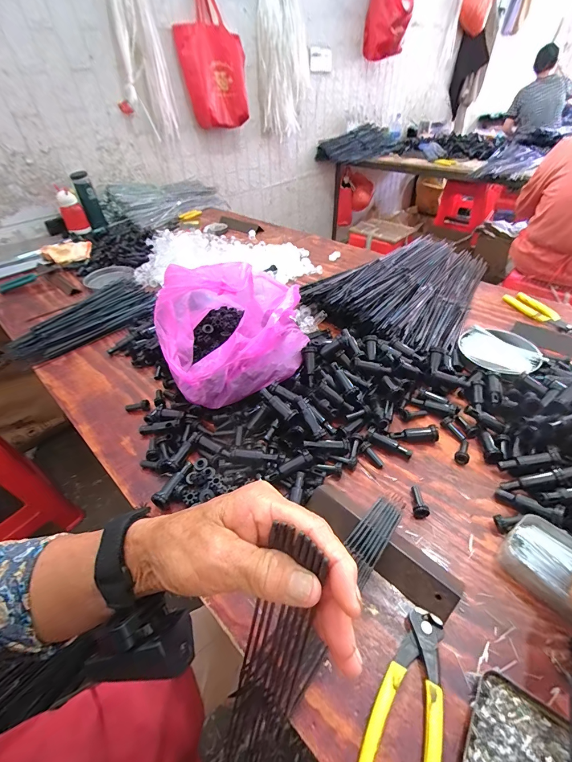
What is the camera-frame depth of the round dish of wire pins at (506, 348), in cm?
60.0
